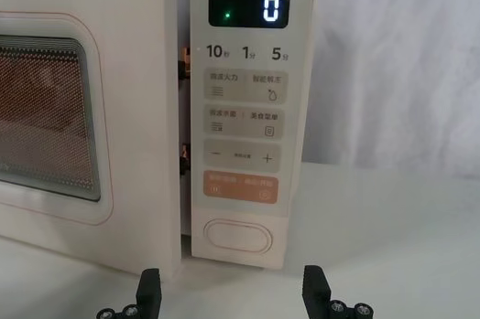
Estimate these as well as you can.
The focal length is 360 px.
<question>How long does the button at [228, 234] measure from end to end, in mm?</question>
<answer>around 57 mm</answer>
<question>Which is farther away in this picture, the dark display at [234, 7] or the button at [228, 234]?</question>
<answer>the button</answer>
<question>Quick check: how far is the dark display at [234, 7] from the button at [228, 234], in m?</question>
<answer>around 0.175 m</answer>
